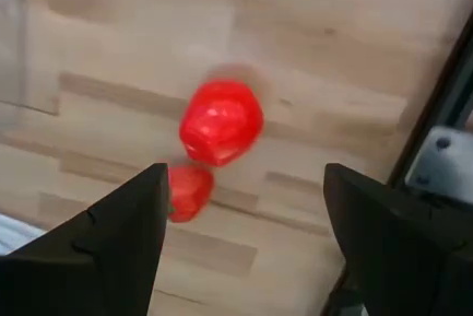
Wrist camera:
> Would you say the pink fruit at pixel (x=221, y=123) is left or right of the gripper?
Left
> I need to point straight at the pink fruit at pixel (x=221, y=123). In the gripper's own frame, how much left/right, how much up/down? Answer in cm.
1.1 cm to the left / 2.9 cm down
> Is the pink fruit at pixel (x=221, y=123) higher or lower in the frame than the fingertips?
Higher
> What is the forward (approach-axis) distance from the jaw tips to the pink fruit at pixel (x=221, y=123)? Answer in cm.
12.2 cm
